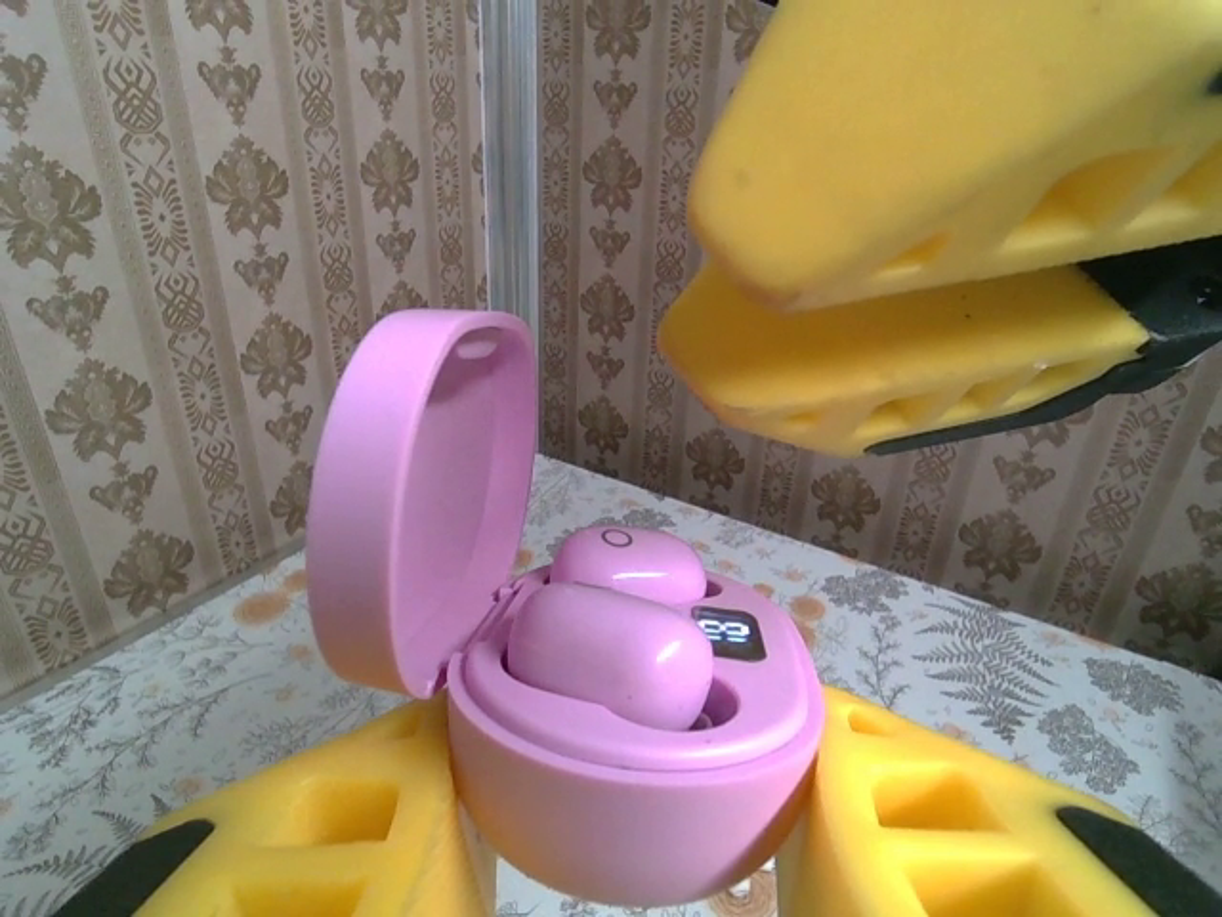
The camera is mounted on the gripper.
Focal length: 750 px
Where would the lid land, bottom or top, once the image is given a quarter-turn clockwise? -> Top.
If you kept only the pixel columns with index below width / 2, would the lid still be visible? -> Yes.
